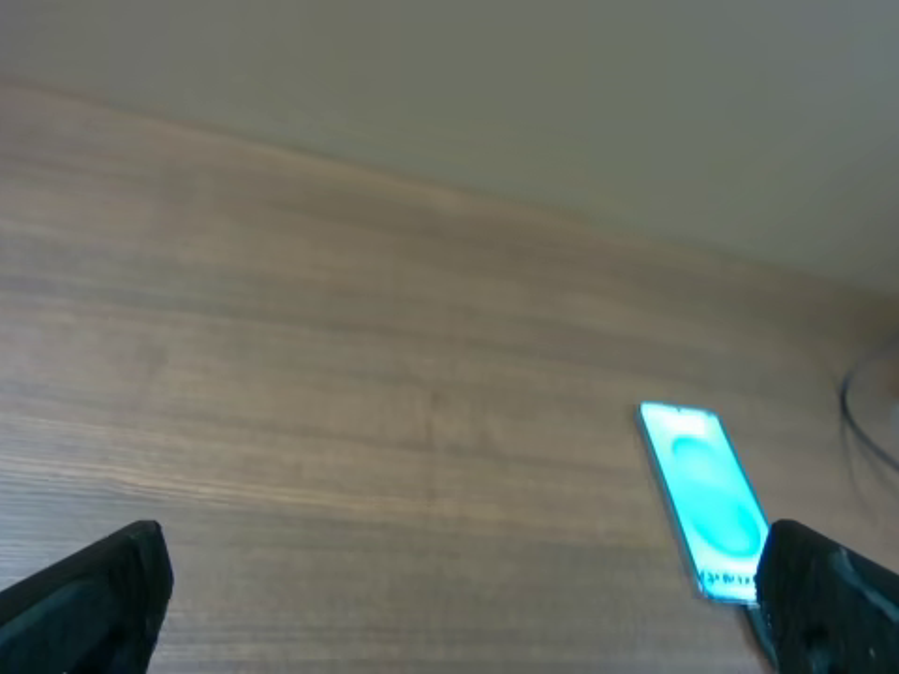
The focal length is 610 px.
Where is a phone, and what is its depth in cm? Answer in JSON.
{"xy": [703, 478], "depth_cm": 41.4}
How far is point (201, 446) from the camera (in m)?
0.325
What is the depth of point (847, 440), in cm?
51.2
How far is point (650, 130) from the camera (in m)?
0.604
